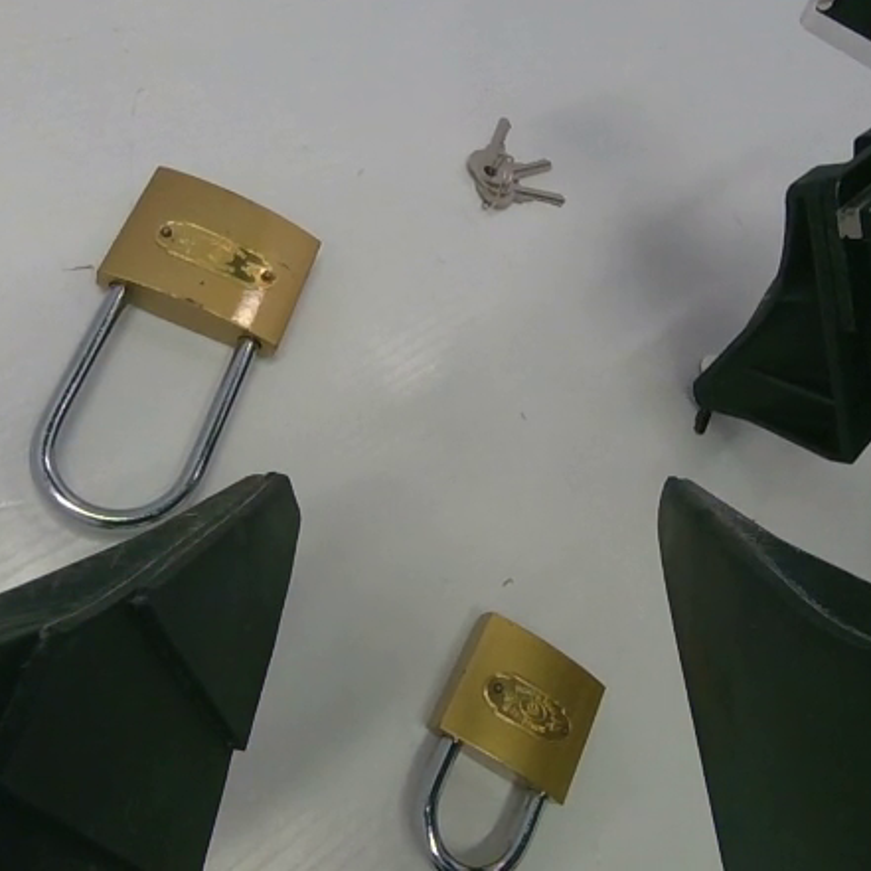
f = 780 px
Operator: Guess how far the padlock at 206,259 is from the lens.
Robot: 9 inches, roughly.
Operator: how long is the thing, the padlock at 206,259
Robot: Roughly 4 inches.
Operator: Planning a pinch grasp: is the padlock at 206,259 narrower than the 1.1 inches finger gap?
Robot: No
